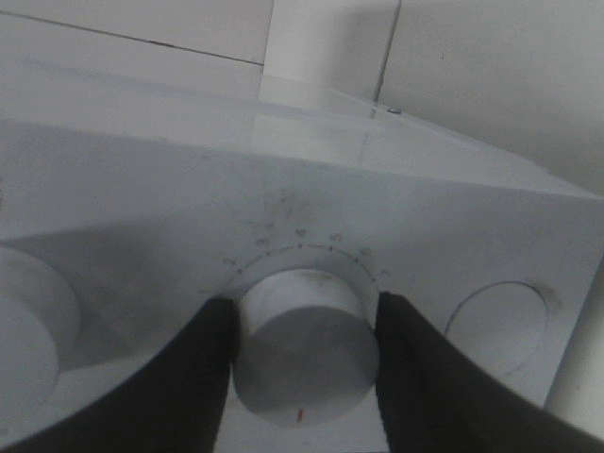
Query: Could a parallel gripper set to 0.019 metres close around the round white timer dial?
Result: No.
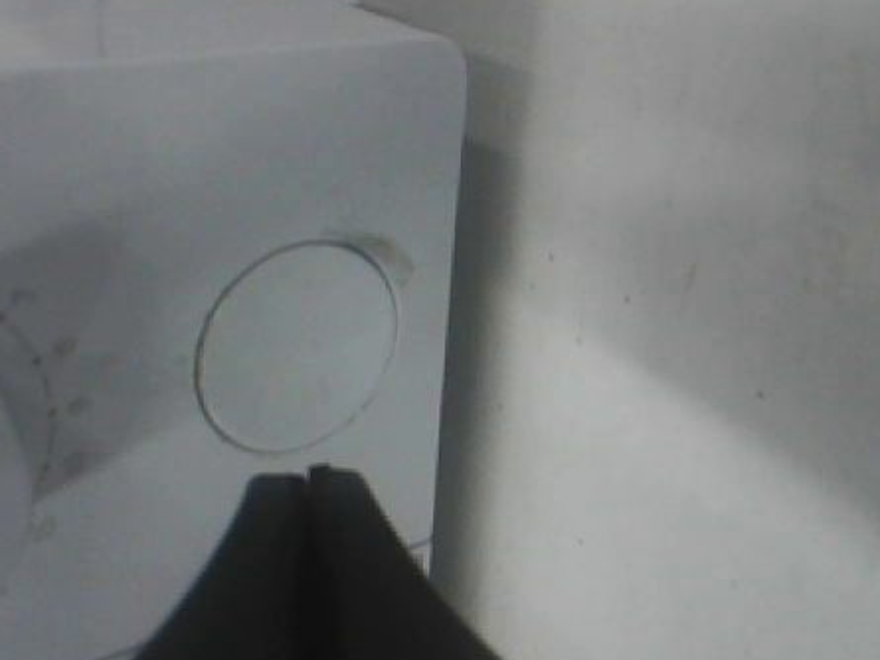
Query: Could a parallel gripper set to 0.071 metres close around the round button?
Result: Yes.
